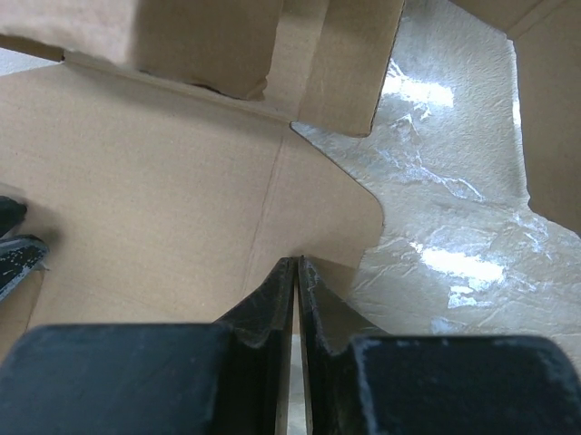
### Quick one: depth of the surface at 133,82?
14.7 centimeters

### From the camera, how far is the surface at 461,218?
13.6 centimeters

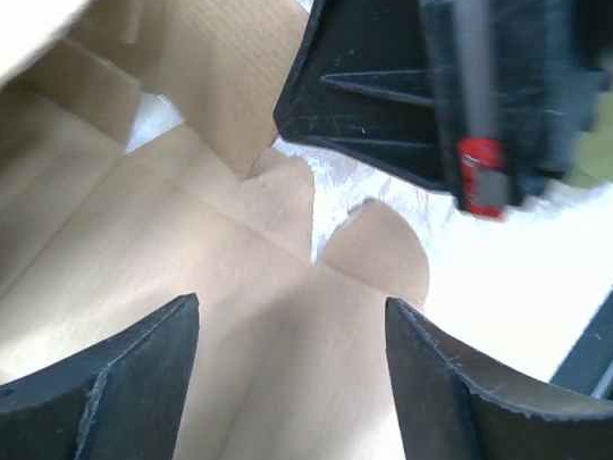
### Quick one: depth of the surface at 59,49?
17.4 centimeters

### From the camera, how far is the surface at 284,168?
22.3 centimeters

